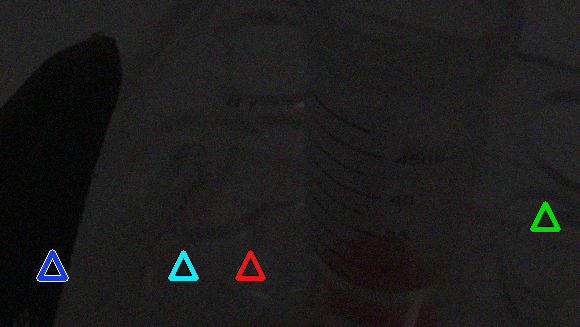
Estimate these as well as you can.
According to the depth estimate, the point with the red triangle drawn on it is 21cm from the camera.
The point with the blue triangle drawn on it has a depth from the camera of 10cm.
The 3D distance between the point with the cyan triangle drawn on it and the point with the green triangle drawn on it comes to 11cm.
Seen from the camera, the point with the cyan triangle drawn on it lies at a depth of 21cm.
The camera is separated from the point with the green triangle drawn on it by 22cm.
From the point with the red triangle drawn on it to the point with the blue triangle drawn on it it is 11cm.
